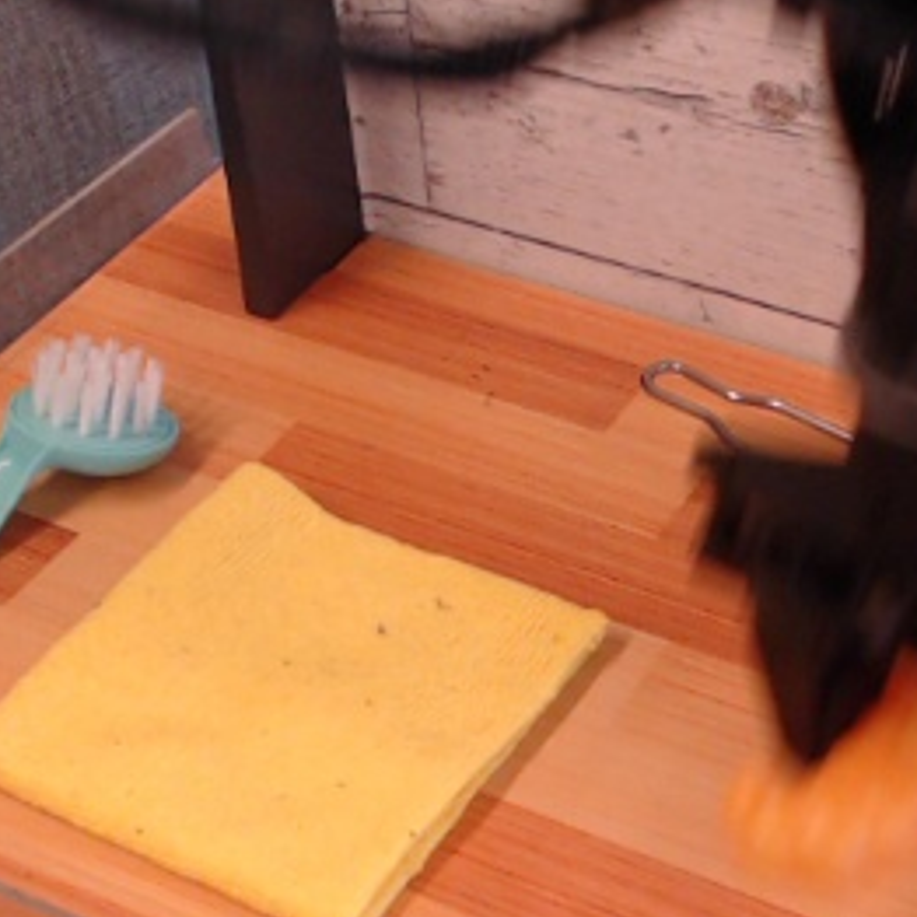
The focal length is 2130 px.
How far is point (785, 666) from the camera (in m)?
0.390
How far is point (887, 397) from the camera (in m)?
0.321
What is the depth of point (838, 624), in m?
0.388
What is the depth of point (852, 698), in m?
0.411
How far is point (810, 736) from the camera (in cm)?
40.2
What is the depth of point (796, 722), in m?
0.402
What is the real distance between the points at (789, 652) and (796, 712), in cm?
1.6
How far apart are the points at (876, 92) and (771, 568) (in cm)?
9.8
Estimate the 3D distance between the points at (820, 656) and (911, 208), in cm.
10.5
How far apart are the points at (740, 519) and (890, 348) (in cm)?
7.1
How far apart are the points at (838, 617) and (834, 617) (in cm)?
0.2
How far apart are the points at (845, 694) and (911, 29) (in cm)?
18.7
